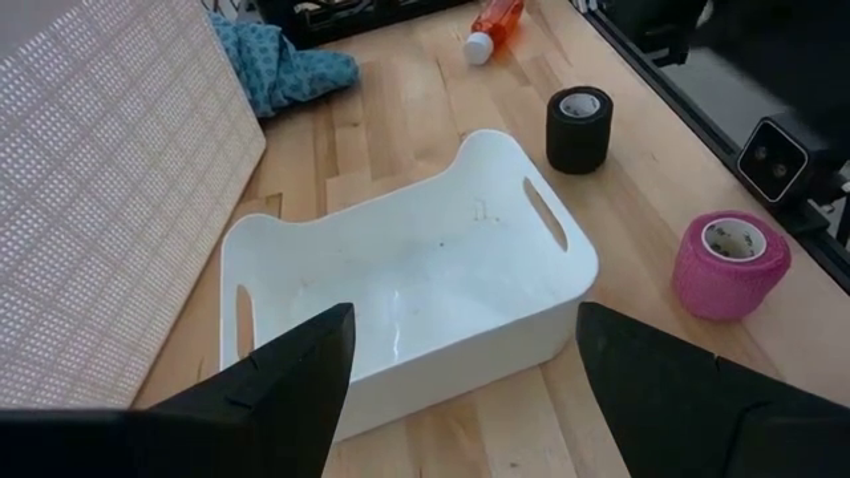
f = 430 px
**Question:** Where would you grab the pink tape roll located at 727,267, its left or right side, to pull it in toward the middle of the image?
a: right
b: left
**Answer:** b

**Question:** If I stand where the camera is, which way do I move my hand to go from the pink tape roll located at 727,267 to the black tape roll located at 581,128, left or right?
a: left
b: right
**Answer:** a

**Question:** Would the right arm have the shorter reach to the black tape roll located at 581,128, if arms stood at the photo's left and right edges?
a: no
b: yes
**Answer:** b

